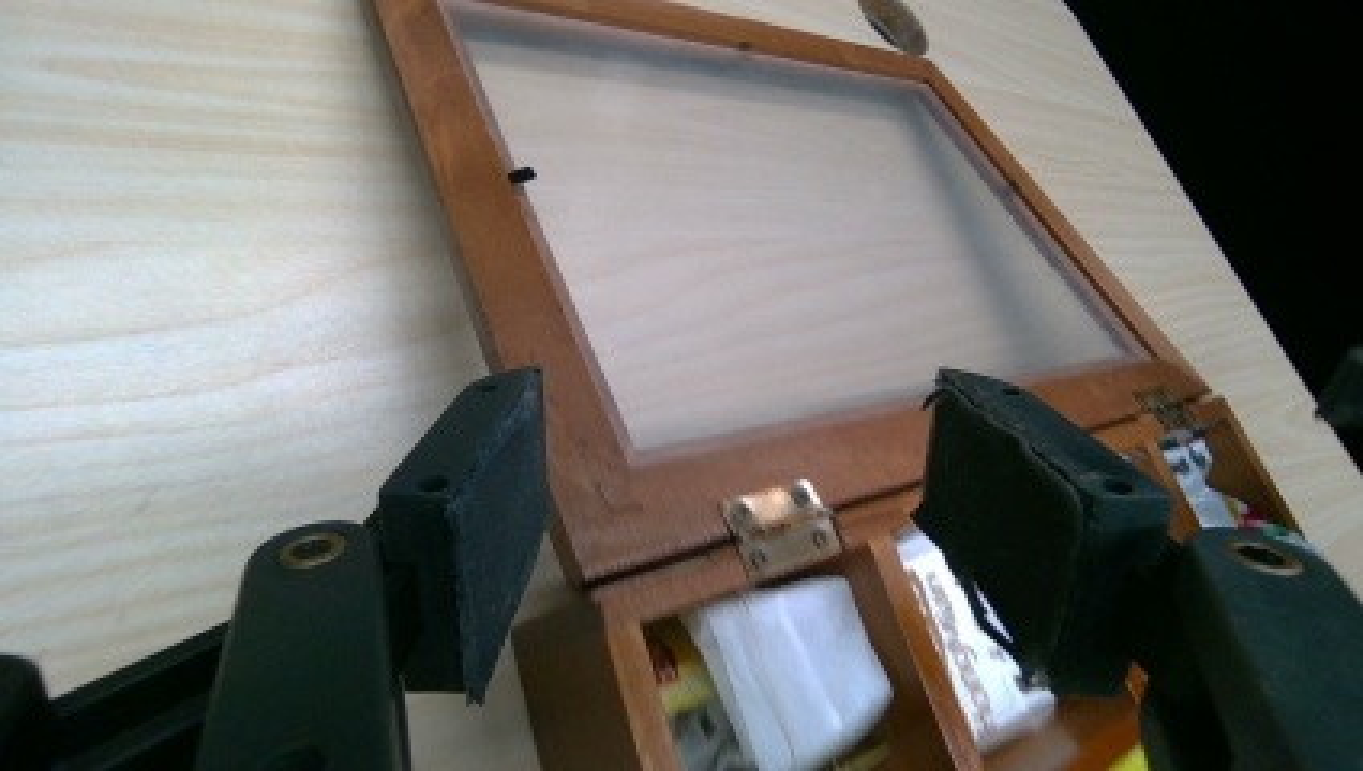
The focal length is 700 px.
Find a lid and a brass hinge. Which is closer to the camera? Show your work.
Lid: pixel (760, 232), depth ≈ 24.8 cm
Brass hinge: pixel (779, 518), depth ≈ 13.8 cm
Depths: 13.8 < 24.8
Closer: brass hinge
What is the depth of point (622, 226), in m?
0.218
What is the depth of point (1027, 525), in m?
0.076
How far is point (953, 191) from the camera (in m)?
0.328
